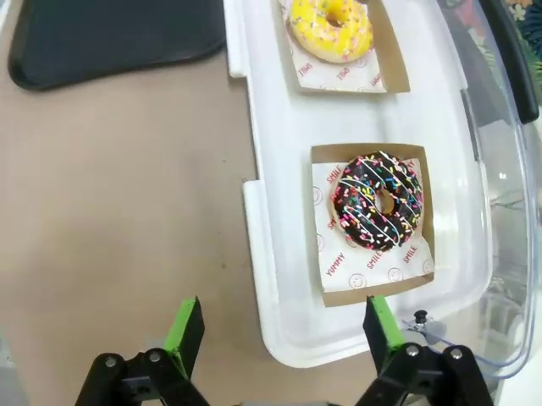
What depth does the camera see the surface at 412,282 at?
roughly 283 millimeters
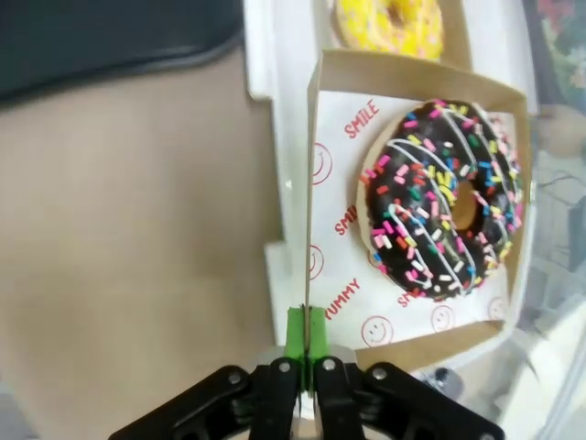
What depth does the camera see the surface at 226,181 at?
roughly 230 millimeters
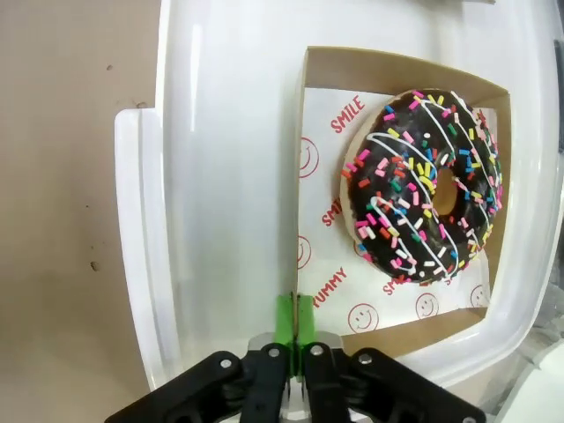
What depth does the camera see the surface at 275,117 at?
roughly 136 millimeters
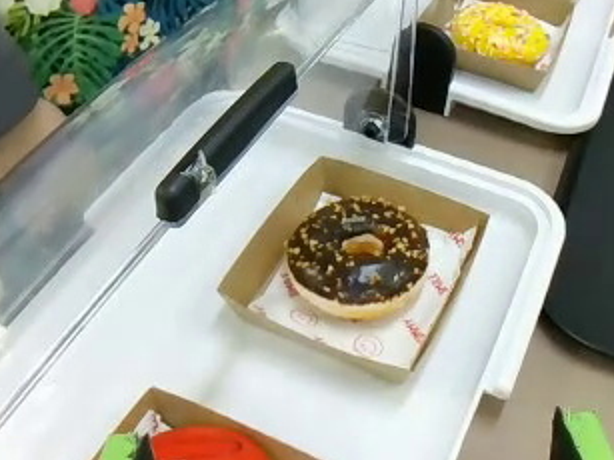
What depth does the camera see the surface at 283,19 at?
roughly 353 millimeters
